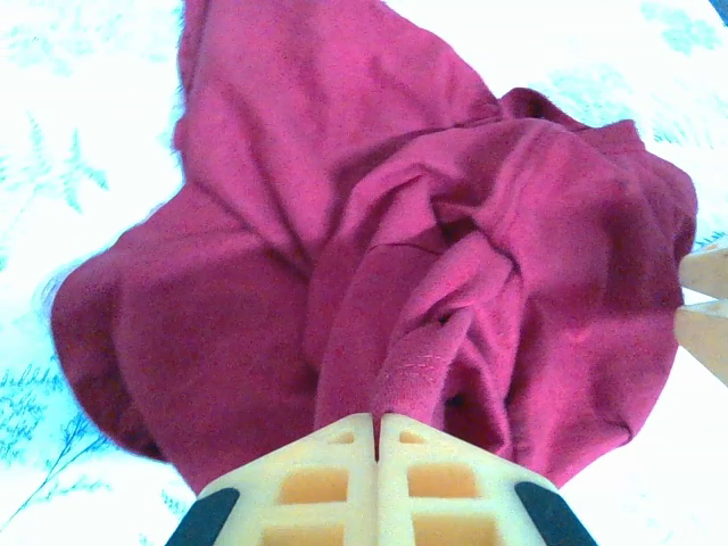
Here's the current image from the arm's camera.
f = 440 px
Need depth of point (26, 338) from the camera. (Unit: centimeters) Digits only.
20.4
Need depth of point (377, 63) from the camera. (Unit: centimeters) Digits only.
31.9
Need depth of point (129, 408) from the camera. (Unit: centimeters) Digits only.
19.4
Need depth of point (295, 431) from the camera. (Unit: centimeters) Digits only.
19.4
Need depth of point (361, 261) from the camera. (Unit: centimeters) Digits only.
23.0
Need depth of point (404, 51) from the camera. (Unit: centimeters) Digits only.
32.9
